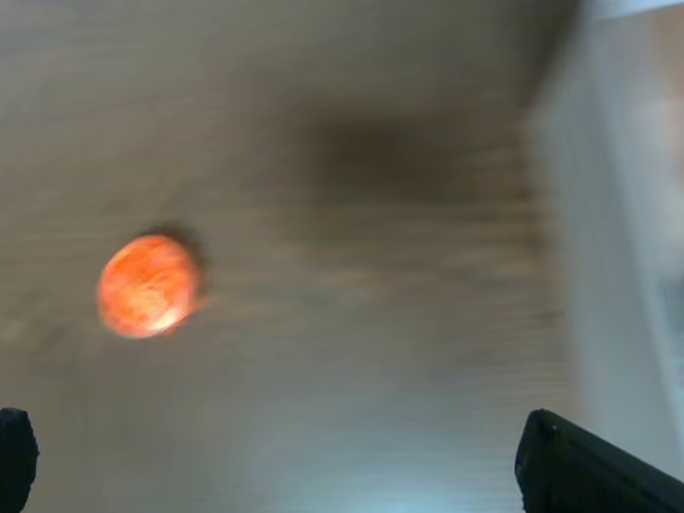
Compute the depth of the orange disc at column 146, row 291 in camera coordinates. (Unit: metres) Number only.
0.278
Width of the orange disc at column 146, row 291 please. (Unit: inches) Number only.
2.4
